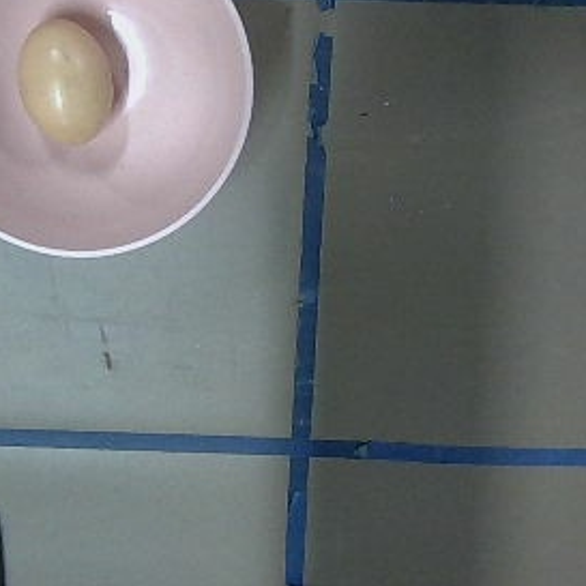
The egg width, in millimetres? 42 mm
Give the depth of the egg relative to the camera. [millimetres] 445 mm
